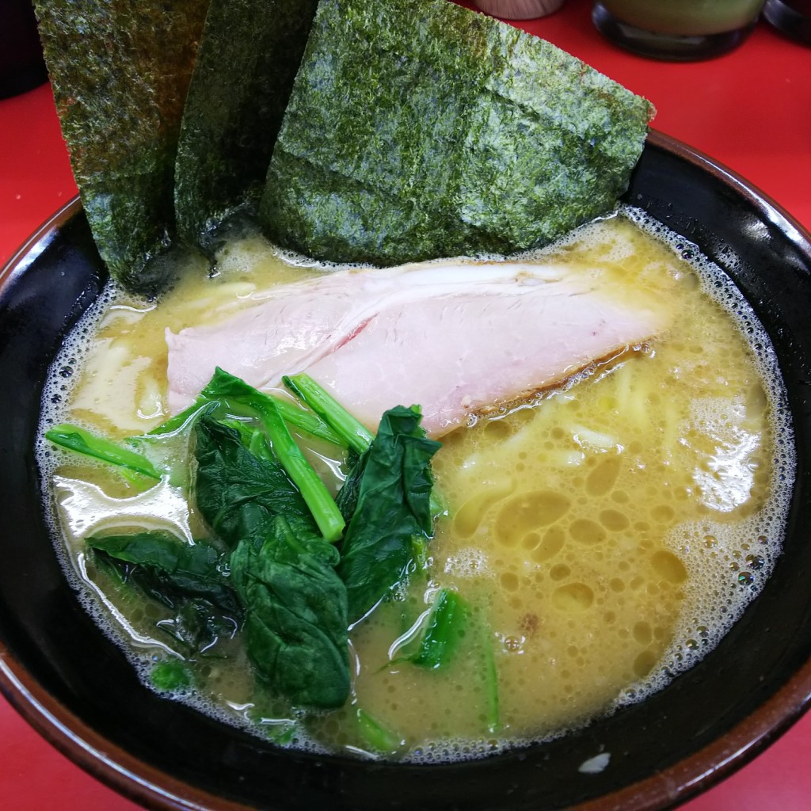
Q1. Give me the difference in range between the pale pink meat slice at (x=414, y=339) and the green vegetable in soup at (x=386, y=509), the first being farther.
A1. 4.2 cm

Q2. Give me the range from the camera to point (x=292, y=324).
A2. 25.0 cm

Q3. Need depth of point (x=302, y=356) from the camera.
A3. 24.5 cm

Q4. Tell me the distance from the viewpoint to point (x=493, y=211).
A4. 26.1 cm

